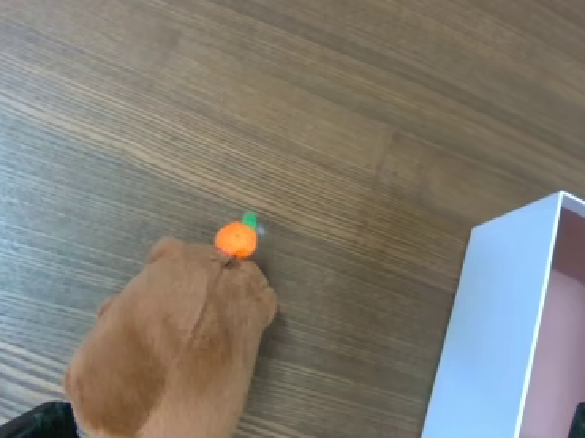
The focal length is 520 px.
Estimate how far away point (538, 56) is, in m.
0.447
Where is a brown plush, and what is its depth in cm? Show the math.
Location: (157, 378)
Edges: (101, 313), (248, 387)
Size in pixels = √((248 - 101)² + (387 - 313)²) = 165 px
Actual size ≈ 7.6 cm
Distance from the camera = focal length · actual size / size in pixels = 520 · 7.6 / 165 = 24.0 cm
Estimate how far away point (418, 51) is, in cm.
40.6
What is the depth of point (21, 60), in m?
0.307
